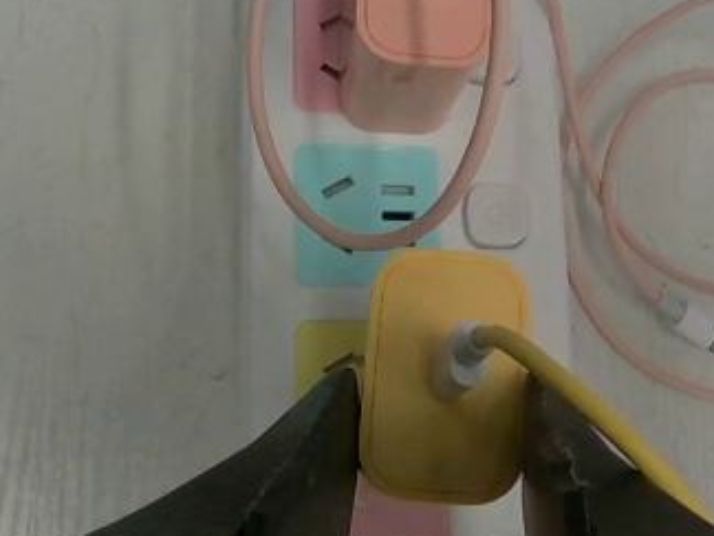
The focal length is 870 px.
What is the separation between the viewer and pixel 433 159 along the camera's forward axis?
0.208m

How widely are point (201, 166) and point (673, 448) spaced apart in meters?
0.149

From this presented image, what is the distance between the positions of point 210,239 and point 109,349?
1.46 inches

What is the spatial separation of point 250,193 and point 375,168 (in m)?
0.030

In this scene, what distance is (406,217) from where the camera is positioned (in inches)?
8.07

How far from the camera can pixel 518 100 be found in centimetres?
22.3

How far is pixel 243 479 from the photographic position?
99 mm

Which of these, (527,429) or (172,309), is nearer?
(527,429)

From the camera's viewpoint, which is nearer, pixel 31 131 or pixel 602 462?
pixel 602 462

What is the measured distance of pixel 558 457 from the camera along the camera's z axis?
0.333 feet

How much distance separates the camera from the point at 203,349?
22.5cm

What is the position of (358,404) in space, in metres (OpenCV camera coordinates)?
(0.000, 0.023, 0.147)

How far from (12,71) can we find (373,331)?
143mm

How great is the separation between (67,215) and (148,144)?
0.089 feet

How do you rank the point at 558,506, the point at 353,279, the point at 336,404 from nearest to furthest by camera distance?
the point at 558,506 < the point at 336,404 < the point at 353,279

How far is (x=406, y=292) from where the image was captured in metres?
0.143

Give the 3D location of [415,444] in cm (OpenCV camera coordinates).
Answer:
(1.0, 2.8, 13.8)

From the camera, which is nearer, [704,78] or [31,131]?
[31,131]

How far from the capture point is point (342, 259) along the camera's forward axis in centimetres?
20.1

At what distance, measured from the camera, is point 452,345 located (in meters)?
0.136

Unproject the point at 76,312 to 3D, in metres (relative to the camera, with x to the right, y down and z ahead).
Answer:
(-0.069, 0.011, 0.225)

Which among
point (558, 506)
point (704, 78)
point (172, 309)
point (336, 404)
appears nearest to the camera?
point (558, 506)

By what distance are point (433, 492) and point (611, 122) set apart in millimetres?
150
